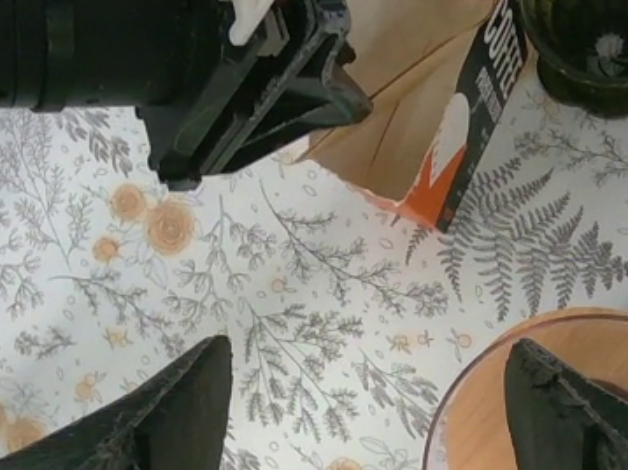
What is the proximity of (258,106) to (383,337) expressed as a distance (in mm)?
263

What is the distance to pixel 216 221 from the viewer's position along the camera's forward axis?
507mm

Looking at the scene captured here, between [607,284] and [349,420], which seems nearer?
[607,284]

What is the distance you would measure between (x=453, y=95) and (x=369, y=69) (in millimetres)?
44

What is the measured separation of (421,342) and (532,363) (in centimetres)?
32.7

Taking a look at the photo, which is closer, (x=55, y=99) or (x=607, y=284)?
(x=55, y=99)

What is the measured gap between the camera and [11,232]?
565 millimetres

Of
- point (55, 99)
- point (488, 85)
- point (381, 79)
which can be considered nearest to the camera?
point (55, 99)

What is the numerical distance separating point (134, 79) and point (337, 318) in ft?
0.943

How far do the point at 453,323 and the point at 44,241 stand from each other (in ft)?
1.063

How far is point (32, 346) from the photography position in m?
0.546

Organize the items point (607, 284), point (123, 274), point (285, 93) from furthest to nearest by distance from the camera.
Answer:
point (123, 274) > point (607, 284) > point (285, 93)

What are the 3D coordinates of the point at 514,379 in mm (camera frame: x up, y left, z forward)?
(-29, -41, 136)

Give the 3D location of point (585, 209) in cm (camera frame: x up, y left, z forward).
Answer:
(1.6, -17.1, 42.2)

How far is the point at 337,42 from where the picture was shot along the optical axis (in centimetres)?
20.6

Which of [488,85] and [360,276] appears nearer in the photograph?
[488,85]

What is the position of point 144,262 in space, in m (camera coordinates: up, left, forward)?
(-0.021, 0.124, 0.522)

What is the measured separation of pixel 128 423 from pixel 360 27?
0.941 ft

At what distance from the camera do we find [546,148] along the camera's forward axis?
0.435m

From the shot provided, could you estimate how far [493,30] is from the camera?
34.2 cm

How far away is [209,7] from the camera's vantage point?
19.6 centimetres

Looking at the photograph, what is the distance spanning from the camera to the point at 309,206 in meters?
0.484

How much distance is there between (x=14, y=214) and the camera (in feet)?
1.857
